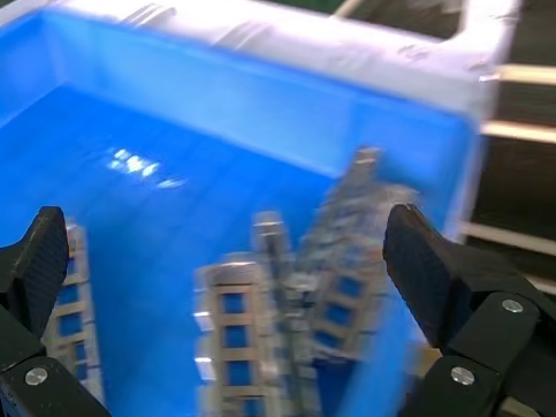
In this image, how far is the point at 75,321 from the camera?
0.28m

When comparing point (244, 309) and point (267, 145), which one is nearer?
point (244, 309)

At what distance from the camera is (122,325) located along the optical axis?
0.967ft

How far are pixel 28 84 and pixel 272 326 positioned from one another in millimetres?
345

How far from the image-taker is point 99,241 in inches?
13.44

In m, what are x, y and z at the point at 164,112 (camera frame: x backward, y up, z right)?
(-0.437, 0.086, -0.102)

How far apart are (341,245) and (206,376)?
0.11m

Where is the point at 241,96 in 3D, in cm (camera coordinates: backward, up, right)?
(-39.0, 8.8, -3.0)

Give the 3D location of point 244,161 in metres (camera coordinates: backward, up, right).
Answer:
(-0.406, 0.038, -0.028)

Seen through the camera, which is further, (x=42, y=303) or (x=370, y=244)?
(x=370, y=244)

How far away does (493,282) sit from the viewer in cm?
12.3

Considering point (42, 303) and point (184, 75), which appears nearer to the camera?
point (42, 303)

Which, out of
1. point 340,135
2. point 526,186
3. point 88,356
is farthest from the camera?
point 526,186

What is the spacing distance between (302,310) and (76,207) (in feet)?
0.64

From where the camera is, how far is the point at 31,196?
368 mm

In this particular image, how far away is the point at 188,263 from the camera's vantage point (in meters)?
0.33

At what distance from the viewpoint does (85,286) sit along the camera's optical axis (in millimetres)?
292

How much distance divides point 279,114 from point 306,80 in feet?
0.13

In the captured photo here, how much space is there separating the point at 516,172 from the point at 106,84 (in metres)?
1.40

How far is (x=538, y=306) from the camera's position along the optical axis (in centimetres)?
11.6

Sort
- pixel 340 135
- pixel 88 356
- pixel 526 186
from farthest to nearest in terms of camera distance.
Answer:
pixel 526 186, pixel 340 135, pixel 88 356

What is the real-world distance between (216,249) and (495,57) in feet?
0.99

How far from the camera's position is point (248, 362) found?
0.841 feet
